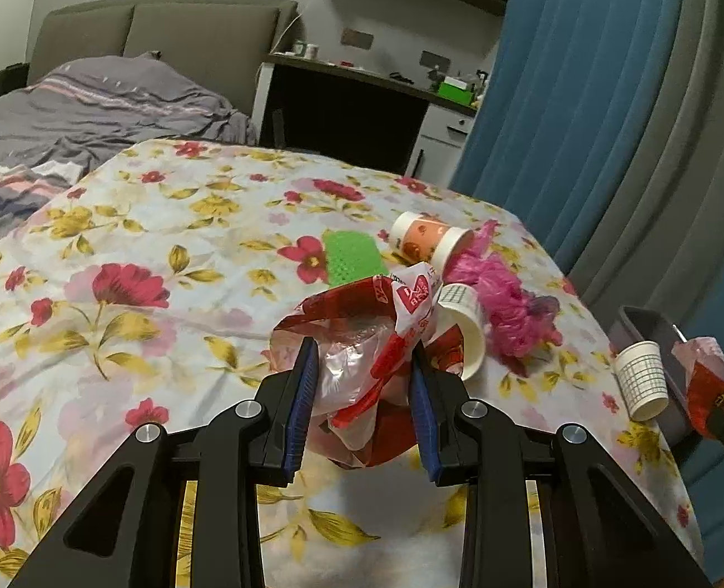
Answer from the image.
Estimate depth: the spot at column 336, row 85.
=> 134.3 centimetres or so.
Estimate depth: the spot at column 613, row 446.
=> 24.3 centimetres or so.
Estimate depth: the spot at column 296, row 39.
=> 141.4 centimetres or so.
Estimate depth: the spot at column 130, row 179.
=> 37.4 centimetres or so.
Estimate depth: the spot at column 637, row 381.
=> 27.7 centimetres or so.
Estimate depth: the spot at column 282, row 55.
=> 107.9 centimetres or so.
